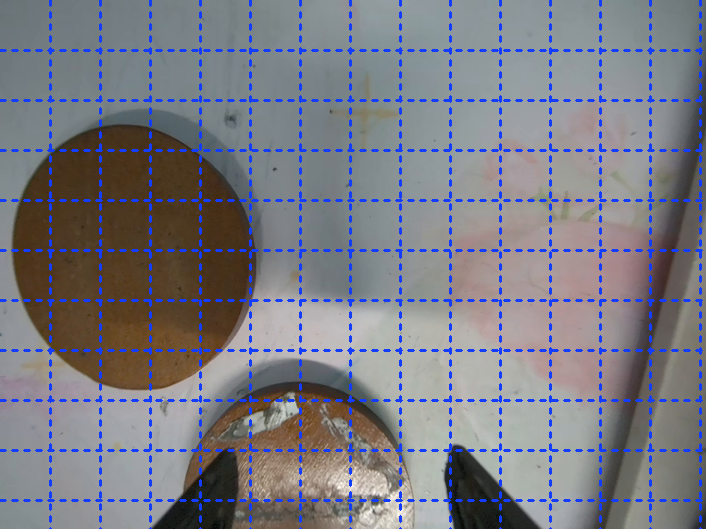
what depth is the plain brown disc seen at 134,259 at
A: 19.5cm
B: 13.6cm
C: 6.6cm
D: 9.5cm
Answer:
B
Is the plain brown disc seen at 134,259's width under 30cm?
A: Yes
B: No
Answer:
A
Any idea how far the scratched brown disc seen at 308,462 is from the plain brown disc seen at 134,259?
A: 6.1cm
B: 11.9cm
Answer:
B
